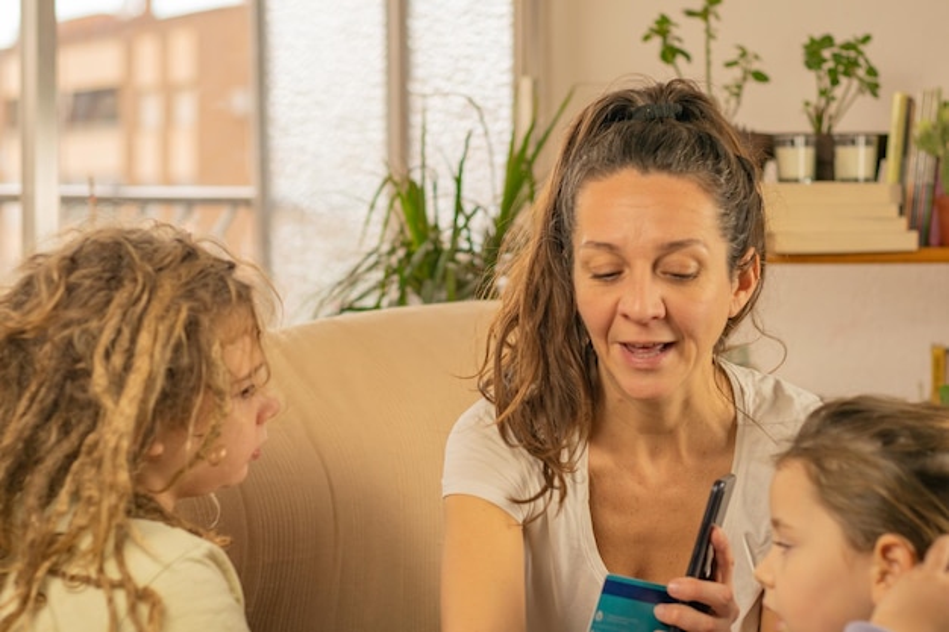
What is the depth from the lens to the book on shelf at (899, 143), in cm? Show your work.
Edges: (904, 92), (893, 184)
True size across the view ~ 22.5 cm
Size in pixels = sqrt((904 - 893)**2 + (184 - 92)**2) = 93 px
Focal length ~ 1520 px
Distance = focal length * true size / size in pixels = 1520 * 22.5 / 93 = 367.7 cm
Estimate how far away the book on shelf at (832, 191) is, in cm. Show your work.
Edges: (764, 192), (900, 192)
True size across the view ~ 32.9 cm
Size in pixels = 900 - 764 = 136 px
Distance = focal length * true size / size in pixels = 1520 * 32.9 / 136 = 367.7 cm
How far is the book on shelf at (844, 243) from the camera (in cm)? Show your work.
Edges: (769, 244), (918, 240)
True size across the view ~ 36.0 cm
Size in pixels = sqrt((918 - 769)**2 + (244 - 240)**2) = 149 px
Distance = focal length * true size / size in pixels = 1520 * 36.0 / 149 = 367.2 cm
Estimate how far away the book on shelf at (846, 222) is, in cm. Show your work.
Edges: (769, 224), (907, 223)
True size across the view ~ 33.6 cm
Size in pixels = sqrt((907 - 769)**2 + (224 - 223)**2) = 138 px
Distance = focal length * true size / size in pixels = 1520 * 33.6 / 138 = 370.1 cm
